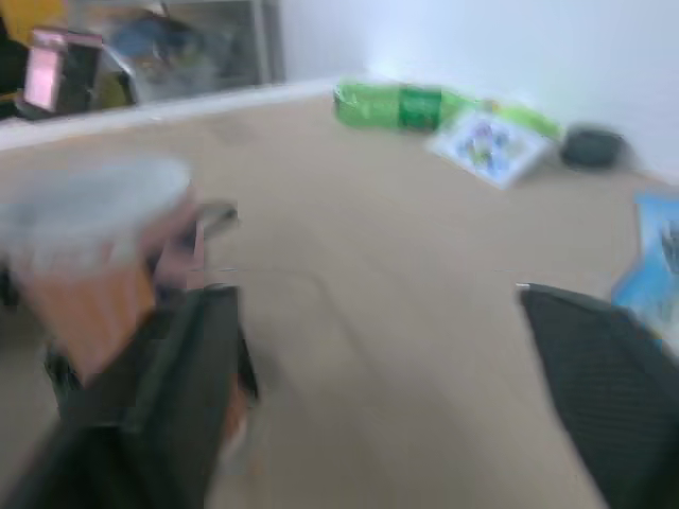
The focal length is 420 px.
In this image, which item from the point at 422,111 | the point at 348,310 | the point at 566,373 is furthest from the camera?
the point at 422,111

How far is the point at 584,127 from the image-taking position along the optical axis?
563 millimetres

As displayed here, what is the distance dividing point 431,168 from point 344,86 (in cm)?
24.1

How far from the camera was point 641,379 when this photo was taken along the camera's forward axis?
0.06m

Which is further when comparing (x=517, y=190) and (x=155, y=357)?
(x=517, y=190)

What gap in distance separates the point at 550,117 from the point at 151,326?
69.6 cm

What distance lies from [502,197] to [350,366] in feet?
0.97

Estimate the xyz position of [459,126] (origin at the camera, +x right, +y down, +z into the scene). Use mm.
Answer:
(174, -186, 601)

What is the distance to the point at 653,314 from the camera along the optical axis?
1.020 feet

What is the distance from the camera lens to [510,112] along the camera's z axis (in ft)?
1.96

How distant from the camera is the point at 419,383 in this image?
26.4 centimetres

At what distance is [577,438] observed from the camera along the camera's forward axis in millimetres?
80

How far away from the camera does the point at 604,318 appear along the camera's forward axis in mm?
74

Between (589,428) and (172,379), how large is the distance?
0.07m

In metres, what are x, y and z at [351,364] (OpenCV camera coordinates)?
(0.008, 0.073, 0.277)

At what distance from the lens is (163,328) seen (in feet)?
0.23

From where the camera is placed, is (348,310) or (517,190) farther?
(517,190)
